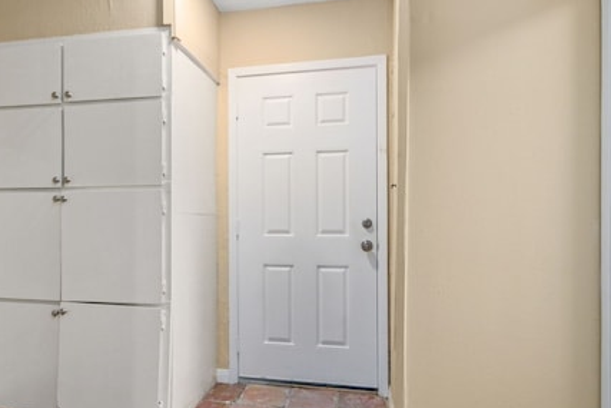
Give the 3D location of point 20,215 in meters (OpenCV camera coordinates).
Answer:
(-1.51, 0.06, 1.93)

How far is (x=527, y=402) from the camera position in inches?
63.4

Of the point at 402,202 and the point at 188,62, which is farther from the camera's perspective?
the point at 188,62

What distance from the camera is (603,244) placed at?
1591 mm

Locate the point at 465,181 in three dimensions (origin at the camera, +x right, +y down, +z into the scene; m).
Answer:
(0.66, -0.09, 1.66)

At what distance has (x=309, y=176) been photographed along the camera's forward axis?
243 centimetres

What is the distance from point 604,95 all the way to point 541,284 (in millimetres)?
778

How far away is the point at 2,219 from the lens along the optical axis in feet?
6.37

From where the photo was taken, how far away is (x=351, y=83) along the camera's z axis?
7.93ft

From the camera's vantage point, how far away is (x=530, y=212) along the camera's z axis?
64.3 inches

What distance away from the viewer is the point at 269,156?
8.11 feet

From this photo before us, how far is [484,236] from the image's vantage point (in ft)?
5.42

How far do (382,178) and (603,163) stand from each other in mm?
1041

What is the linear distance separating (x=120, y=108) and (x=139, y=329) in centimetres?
111

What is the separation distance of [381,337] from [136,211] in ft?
5.21

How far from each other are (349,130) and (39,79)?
5.71 feet

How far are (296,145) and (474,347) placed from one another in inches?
58.0

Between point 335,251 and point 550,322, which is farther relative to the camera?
point 335,251

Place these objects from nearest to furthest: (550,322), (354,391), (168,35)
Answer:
(550,322)
(168,35)
(354,391)

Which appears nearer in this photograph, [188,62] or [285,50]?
[188,62]

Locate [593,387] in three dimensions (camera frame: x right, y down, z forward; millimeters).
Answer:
(1134, 729, 1587)

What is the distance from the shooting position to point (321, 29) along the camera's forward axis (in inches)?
96.8

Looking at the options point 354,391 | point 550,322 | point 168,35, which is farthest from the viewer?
point 354,391
